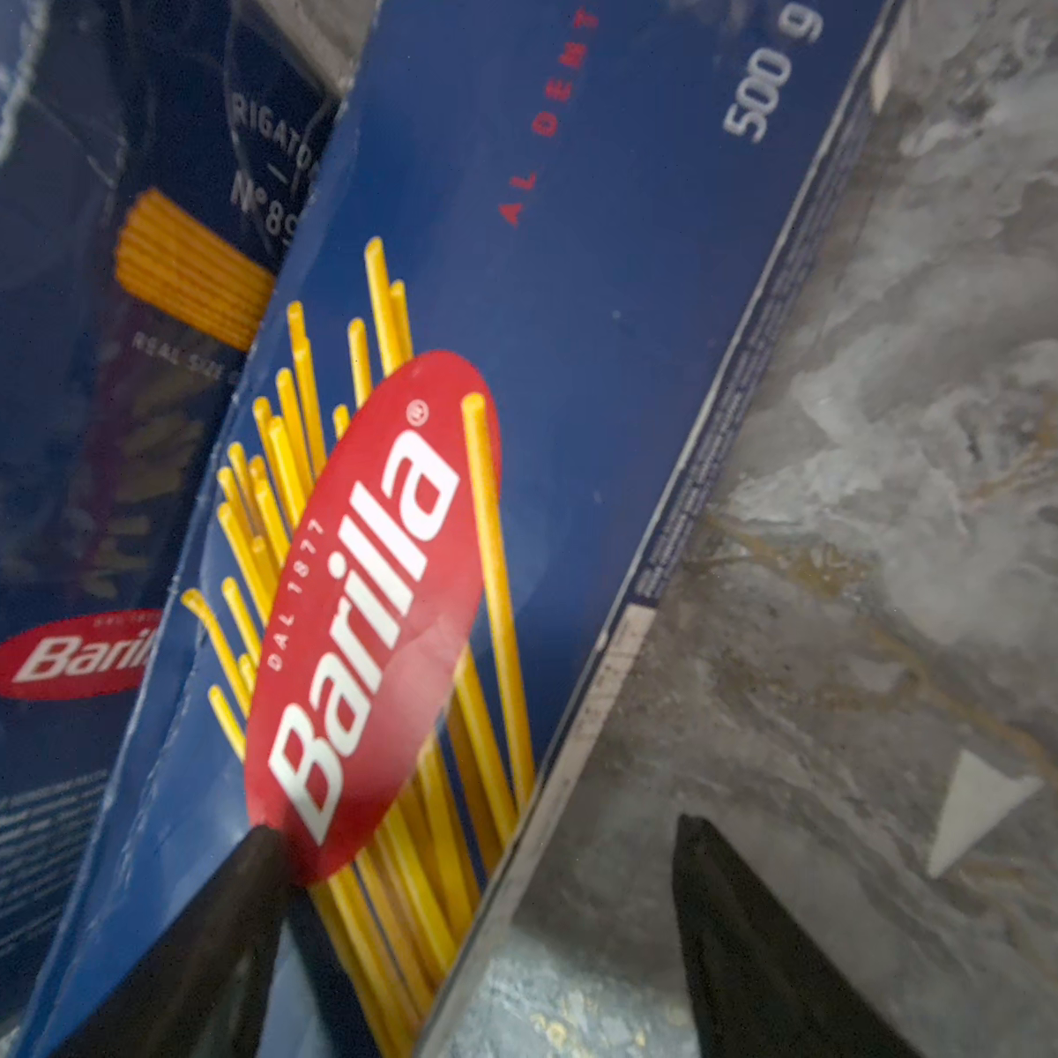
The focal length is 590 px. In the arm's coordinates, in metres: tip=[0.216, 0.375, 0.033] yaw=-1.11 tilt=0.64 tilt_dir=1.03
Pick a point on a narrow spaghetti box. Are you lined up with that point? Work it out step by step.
Narrow spaghetti box: pixel (581, 178)
Spot straight below the gripper: (466, 856)
Offset right in the picture ≈ 0.023 m
Offset up in the picture ≈ 0.089 m
Picture right, in the arm's axes = (cos(yaw), sin(yaw)) = (cos(-1.11), sin(-1.11)) = (0.445, -0.896)
Picture up, in the arm's axes = (-sin(yaw), cos(yaw)) = (0.896, 0.445)
Move = offset right × picture right + offset up × picture up = 0.023 × (0.445, -0.896) + 0.089 × (0.896, 0.445) = (0.090, 0.019) m
New position = tip + move = (0.216, 0.375) + (0.090, 0.019) = (0.306, 0.394) m
Length of the move = √(0.090² + 0.019²) = 0.092 m
Lined up (within 0.02 m)? 0.092 ≥ 0.02, so no
